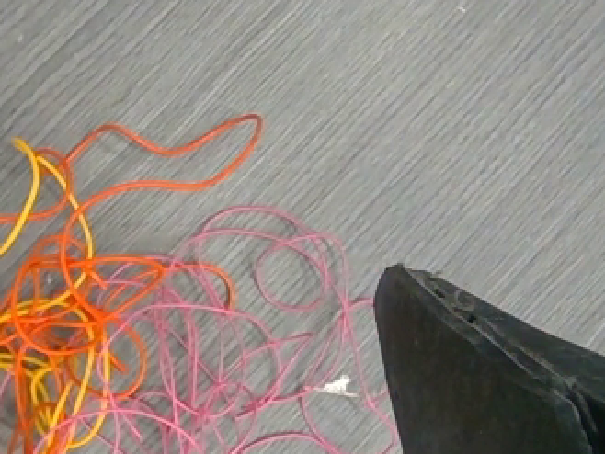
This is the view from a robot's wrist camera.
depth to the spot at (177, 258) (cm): 31.8
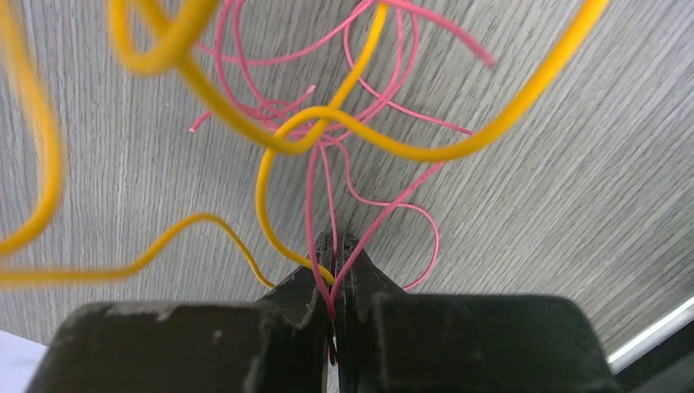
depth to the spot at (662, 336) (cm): 15.1
